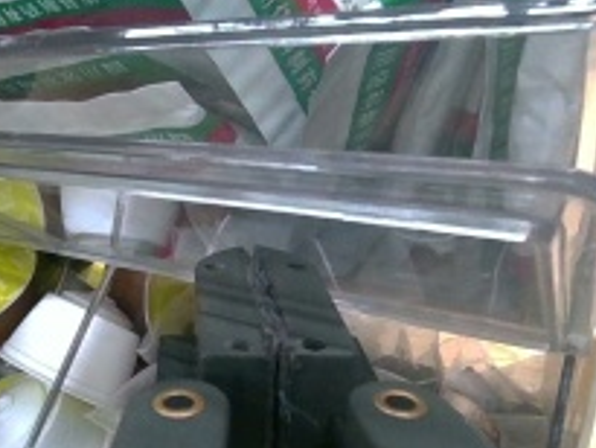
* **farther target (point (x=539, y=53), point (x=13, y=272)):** Point (x=13, y=272).
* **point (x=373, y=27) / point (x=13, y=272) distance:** 18.7 cm.
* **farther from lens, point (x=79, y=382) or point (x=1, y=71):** Point (x=79, y=382).
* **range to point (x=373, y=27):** 7.1 cm.
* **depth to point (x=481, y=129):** 11.7 cm.
